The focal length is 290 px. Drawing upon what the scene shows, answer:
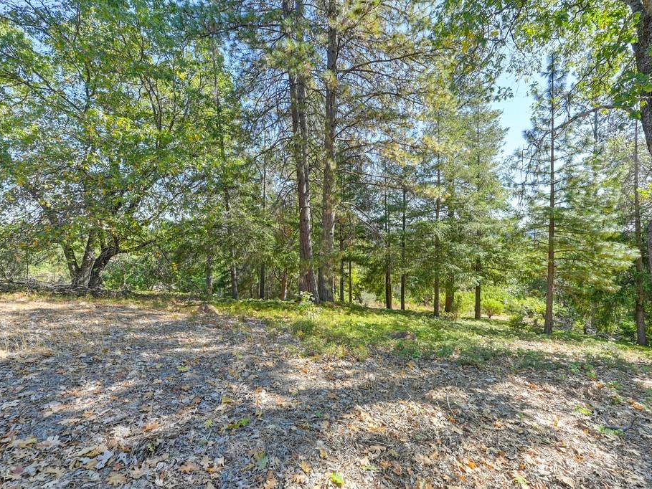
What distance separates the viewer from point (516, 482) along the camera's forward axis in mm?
2207

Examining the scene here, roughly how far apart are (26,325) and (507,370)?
820 centimetres

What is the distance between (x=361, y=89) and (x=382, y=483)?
33.8ft

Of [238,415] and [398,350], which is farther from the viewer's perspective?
[398,350]

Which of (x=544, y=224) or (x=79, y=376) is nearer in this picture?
(x=79, y=376)

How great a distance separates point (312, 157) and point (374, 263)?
709 centimetres

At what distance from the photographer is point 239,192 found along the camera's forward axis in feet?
34.1

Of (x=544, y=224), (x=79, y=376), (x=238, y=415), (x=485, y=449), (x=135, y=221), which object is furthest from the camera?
(x=544, y=224)

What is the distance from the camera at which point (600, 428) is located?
9.42 ft

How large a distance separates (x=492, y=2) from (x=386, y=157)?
15.9 ft

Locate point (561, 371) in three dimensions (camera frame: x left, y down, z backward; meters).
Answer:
(-3.87, 2.08, -4.46)

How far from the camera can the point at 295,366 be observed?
4.42m

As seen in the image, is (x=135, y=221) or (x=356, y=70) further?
(x=356, y=70)

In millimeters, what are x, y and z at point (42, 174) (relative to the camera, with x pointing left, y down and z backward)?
(6555, -1628, -7063)

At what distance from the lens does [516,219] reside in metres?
11.4

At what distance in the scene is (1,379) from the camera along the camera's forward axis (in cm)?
343

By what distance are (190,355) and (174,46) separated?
798cm

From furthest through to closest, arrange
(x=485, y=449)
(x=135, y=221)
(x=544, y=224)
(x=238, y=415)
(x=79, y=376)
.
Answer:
1. (x=544, y=224)
2. (x=135, y=221)
3. (x=79, y=376)
4. (x=238, y=415)
5. (x=485, y=449)

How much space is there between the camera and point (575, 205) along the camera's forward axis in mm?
10114

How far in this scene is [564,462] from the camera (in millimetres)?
2407

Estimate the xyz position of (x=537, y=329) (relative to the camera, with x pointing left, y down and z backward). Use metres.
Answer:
(-9.14, 3.66, -11.79)

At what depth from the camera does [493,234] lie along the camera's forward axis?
40.5 ft

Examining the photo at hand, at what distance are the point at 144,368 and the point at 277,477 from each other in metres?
2.66
